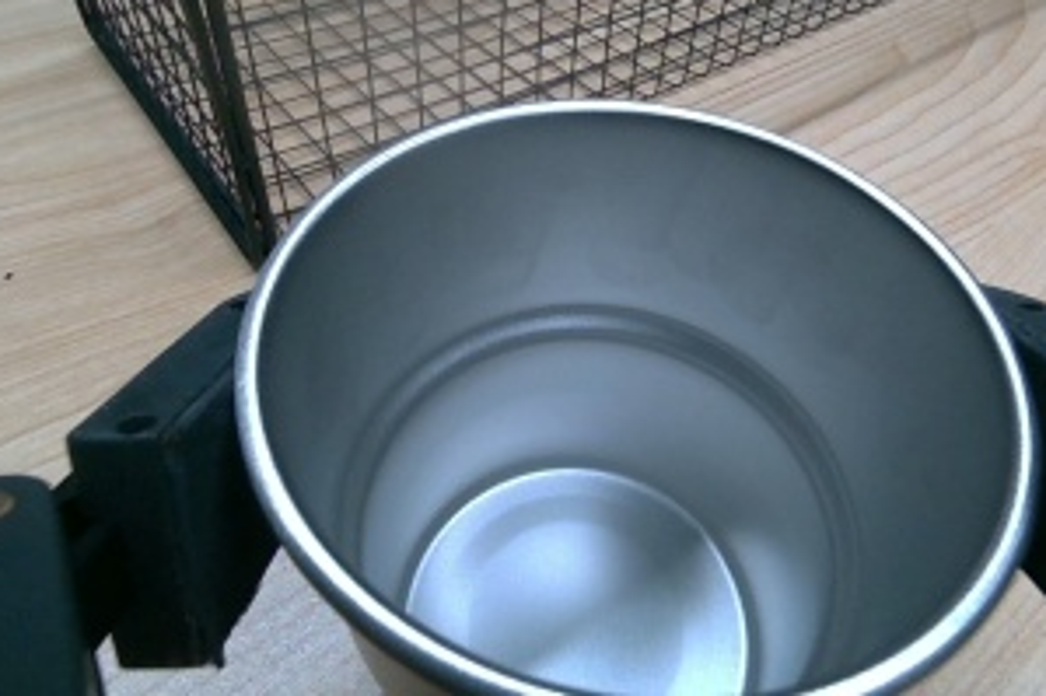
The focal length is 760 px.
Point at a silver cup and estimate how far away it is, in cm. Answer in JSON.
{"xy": [638, 421], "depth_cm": 13.3}
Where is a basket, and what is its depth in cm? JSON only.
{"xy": [330, 1], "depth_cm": 29.7}
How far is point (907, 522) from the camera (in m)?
0.080
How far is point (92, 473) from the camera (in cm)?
6.3
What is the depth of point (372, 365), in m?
0.092
